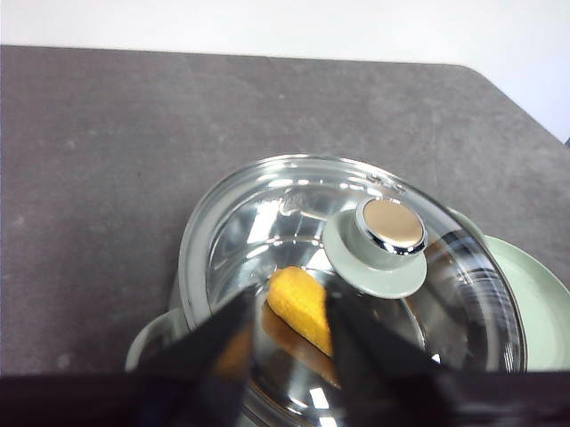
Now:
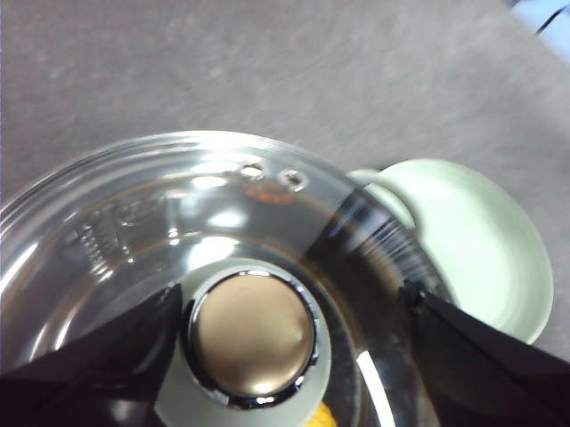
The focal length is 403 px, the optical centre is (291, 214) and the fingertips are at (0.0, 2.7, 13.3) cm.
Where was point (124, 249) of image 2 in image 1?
[275, 233]
